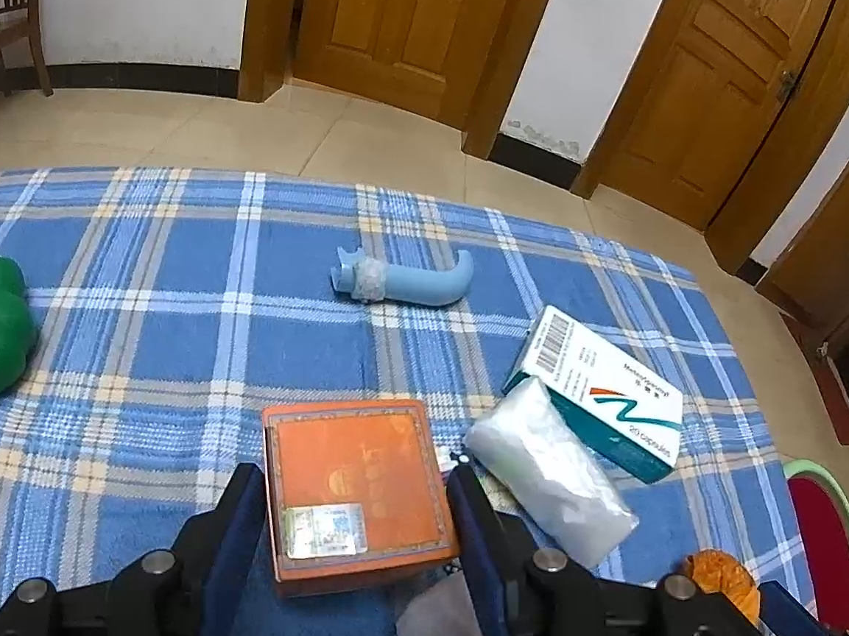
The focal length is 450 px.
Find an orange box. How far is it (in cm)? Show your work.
Pixel: (353, 481)
Edge pixels: (268, 502), (443, 486)
Size in pixels = √((443 − 268)² + (502 − 486)²) = 176 px
Actual size ≈ 4.2 cm
Depth = focal length × actual size / size in pixels = 450 × 4.2 / 176 = 10.7 cm
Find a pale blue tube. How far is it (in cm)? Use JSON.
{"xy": [361, 275], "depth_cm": 19.4}
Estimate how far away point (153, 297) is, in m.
0.187
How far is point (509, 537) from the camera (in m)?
0.086
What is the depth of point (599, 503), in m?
0.134
